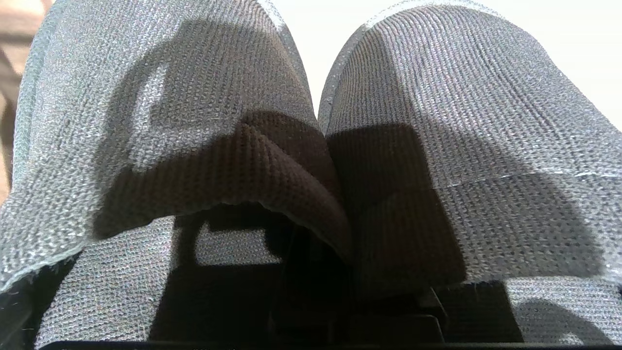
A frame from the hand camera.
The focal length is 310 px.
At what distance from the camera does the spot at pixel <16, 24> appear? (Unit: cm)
Around 44.5 centimetres.
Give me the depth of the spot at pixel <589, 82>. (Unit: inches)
Around 17.6 inches.
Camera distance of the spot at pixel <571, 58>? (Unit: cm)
Around 43.8 centimetres.
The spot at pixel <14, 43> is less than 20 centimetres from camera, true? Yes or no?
No.
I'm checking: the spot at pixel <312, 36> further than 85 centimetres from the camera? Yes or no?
No.
